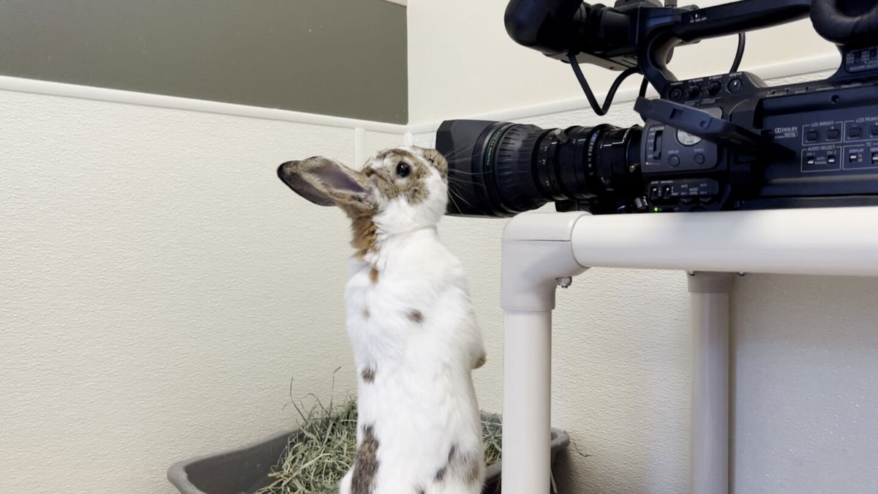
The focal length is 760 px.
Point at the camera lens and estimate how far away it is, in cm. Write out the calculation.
Pixel: (538, 166)
Endpoints: (448, 166), (638, 168)
Size in the image = √((638 − 448)² + (168 − 166)²) = 190 px
Real size ≈ 18.0 cm
Distance from the camera = focal length × real size ÷ size in the image = 760 × 18.0 ÷ 190 = 72.0 cm
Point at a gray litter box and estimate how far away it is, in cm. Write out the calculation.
Pixel: (263, 458)
Endpoints: (167, 472), (568, 444)
Size in the image = √((568 − 167)² + (472 − 444)²) = 402 px
Real size ≈ 51.7 cm
Distance from the camera = focal length × real size ÷ size in the image = 760 × 51.7 ÷ 402 = 97.7 cm
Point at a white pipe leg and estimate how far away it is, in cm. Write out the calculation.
Pixel: (710, 381)
Endpoints: (710, 272), (710, 492)
Size in the image = 492 − 272 = 220 px
Real size ≈ 23.5 cm
Distance from the camera = focal length × real size ÷ size in the image = 760 × 23.5 ÷ 220 = 81.2 cm
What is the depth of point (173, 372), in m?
1.013
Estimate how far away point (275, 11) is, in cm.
111.1
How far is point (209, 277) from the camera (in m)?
1.040
